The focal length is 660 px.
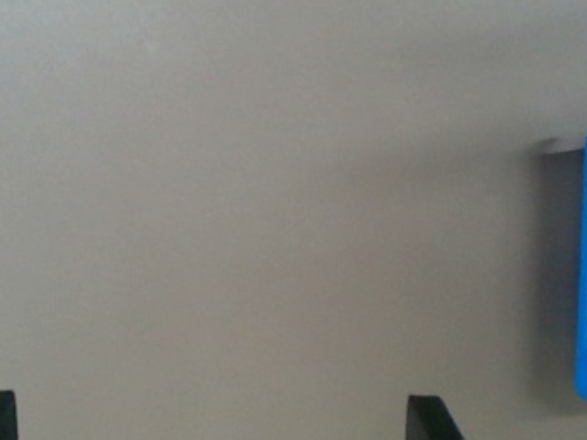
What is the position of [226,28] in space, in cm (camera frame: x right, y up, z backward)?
(-5.6, 16.0, -54.1)

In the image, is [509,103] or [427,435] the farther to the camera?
[509,103]

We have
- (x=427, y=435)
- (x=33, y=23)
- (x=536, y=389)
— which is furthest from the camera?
(x=536, y=389)

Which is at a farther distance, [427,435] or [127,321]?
[127,321]

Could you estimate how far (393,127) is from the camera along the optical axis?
0.571m

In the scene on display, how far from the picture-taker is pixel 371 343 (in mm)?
631

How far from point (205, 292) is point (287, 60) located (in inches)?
8.75

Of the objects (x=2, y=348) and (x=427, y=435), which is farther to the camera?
(x=2, y=348)

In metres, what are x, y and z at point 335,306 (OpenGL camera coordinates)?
(0.038, -0.079, -0.618)

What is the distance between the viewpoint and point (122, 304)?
611mm

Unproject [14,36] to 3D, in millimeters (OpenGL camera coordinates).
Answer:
(-235, 154, -535)

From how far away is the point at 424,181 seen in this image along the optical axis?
1.921 feet

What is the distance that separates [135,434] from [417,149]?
38.6 cm

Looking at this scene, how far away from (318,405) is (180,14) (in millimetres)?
385

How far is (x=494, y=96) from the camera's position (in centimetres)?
56.6

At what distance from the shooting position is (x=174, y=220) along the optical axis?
0.588 m

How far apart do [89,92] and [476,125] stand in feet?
1.092

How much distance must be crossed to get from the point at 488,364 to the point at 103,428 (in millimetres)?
378

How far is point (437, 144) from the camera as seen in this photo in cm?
57.6

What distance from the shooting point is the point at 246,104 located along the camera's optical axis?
1.838ft

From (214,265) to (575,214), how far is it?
32.5 cm

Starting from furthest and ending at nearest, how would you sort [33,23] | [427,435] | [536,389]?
1. [536,389]
2. [33,23]
3. [427,435]

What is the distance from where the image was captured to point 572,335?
0.636 m
